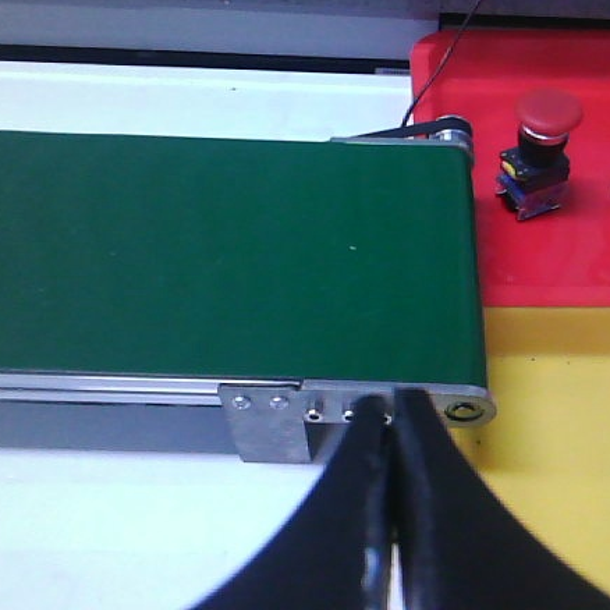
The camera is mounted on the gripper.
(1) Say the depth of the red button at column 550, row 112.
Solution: 15 in.
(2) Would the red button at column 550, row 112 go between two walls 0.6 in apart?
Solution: No.
